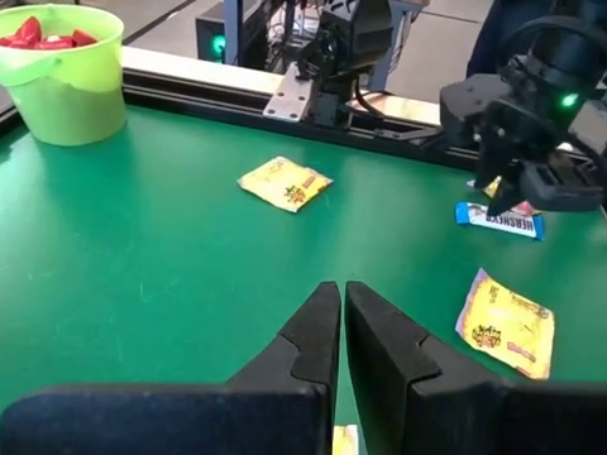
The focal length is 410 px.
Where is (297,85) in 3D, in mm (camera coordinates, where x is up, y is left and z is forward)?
(211, 8, 609)

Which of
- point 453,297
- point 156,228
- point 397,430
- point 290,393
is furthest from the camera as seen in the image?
point 156,228

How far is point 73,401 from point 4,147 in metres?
0.55

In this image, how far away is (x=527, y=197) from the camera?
1.049 ft

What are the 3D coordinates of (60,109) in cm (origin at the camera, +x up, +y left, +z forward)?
(12.8, 26.4, 44.4)

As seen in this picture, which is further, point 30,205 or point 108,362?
point 30,205

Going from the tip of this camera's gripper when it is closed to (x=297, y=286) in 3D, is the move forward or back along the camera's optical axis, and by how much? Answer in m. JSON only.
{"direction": "forward", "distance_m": 0.250}

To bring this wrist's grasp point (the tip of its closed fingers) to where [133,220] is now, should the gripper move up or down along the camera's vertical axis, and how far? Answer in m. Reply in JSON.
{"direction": "up", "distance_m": 0.027}

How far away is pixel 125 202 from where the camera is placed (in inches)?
16.50

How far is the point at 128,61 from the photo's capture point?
0.66 m

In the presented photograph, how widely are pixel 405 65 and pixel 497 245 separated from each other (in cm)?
263.7

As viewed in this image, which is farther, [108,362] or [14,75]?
[14,75]

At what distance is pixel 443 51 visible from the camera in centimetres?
299.9

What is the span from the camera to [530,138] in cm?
33.7

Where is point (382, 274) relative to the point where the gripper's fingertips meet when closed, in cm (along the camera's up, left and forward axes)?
(-2.4, -6.2, 26.9)

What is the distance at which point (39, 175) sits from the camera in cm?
43.8

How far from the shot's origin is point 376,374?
75 mm

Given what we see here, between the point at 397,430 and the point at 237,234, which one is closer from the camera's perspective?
the point at 397,430

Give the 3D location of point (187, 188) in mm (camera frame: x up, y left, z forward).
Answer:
(42, 125, 443)

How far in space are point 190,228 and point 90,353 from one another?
0.14 meters

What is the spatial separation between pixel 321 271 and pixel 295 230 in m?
0.06

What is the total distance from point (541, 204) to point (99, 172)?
0.43m

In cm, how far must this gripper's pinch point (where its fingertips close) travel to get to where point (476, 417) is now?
6.9

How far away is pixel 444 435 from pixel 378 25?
475mm

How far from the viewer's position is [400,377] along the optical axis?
0.06 m

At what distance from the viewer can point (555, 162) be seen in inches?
12.89

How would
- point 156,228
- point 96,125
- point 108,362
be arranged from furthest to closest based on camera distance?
point 96,125
point 156,228
point 108,362
